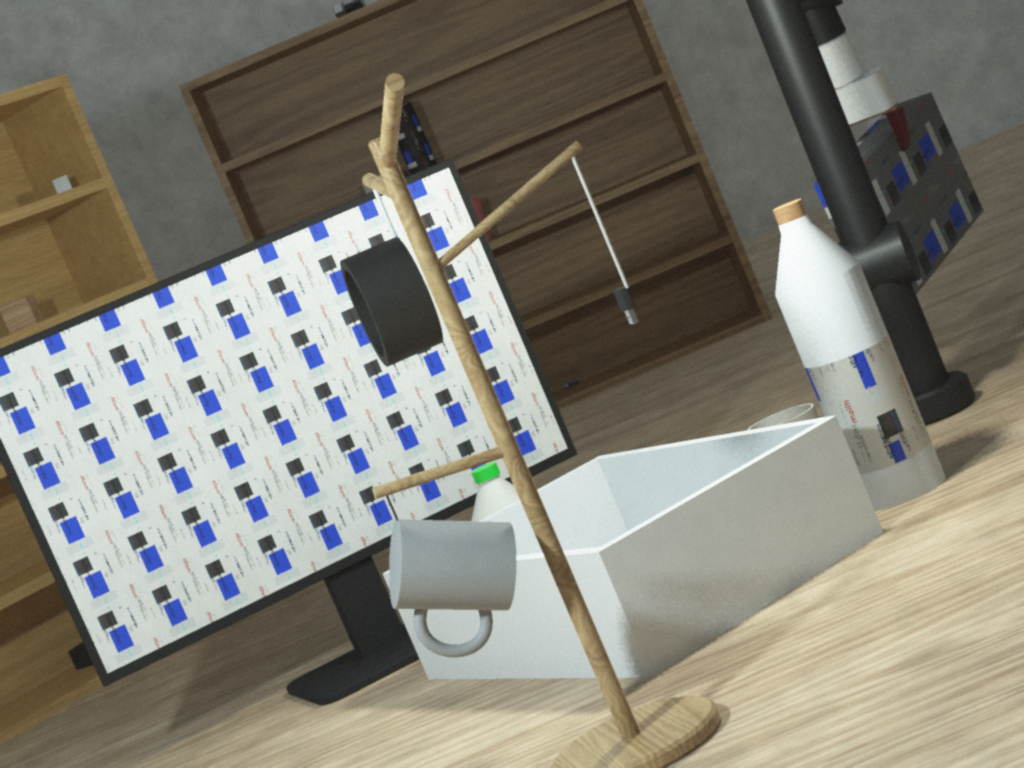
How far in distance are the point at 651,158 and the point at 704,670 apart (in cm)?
222.7

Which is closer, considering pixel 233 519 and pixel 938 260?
pixel 233 519

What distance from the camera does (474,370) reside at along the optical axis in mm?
1573

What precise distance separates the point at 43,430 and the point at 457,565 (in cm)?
79.5

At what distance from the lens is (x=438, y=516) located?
2347 millimetres

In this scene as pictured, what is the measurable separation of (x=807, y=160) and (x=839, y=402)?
3.58 meters

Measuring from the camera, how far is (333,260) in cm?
231.6

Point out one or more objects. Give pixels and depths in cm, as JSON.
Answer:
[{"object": "mug", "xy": [452, 574], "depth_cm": 154.6}, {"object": "bottle", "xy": [852, 362], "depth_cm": 201.5}]

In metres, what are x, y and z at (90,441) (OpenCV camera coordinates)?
(-0.448, 0.061, 2.210)

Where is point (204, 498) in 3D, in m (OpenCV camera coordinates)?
(-0.333, 0.124, 2.251)

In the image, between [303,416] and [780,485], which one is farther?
[303,416]

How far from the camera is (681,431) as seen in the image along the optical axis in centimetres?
298.4

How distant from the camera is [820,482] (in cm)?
192.6

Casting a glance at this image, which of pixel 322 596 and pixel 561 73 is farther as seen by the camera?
pixel 561 73

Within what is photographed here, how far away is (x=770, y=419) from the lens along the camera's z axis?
225.5 centimetres

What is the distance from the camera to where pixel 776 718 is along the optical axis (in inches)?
61.17

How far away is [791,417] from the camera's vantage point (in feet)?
7.39

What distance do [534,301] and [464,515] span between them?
0.92 m
